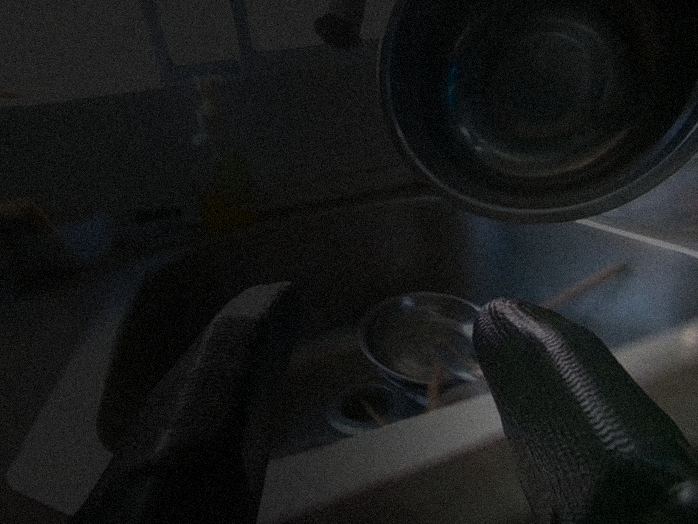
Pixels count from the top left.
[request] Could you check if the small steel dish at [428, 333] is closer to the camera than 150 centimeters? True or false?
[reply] True.
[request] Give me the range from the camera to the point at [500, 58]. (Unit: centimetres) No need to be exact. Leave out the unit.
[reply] 22
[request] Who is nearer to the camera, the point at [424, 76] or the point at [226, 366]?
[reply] point at [226, 366]
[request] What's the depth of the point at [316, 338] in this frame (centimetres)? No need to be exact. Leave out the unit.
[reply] 68
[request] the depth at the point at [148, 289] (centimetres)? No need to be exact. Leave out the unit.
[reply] 48
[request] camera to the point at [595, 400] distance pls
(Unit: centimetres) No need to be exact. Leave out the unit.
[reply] 6
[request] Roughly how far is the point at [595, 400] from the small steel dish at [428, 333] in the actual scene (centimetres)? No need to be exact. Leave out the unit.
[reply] 55
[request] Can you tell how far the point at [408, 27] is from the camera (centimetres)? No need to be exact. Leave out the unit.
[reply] 21
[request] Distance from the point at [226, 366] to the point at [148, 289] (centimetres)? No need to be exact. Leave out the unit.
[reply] 46
